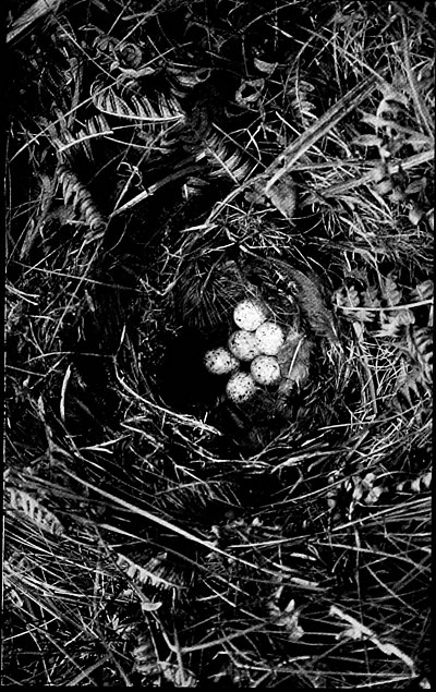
Compute the norm of the vector from the clutch of egg at x=249, y=351 to the fern frond at x=80, y=198.
(1) 194 mm (2) 113 mm (3) 66 mm (4) 38 mm
2

What's nearer the camera in this picture, the fern leaf at x=147, y=571 or the clutch of egg at x=249, y=351?
(1) the clutch of egg (2) the fern leaf
2

At what distance from the camera does the nest cup at x=282, y=315 appear?
(1) 571 mm (2) 152 mm (3) 367 mm (4) 236 mm
1

Straight-line distance, the surface at x=119, y=234 to the nest cup at x=282, y=315?
(1) 22 mm (2) 35 mm (3) 86 mm (4) 55 mm
3

Camera distance of the fern frond at x=80, y=198?
(1) 714 mm (2) 503 mm (3) 1435 mm (4) 1012 mm
2

For this image, is the surface at x=98, y=410 less than 1000 mm away from the camera?
(1) Yes (2) No
1

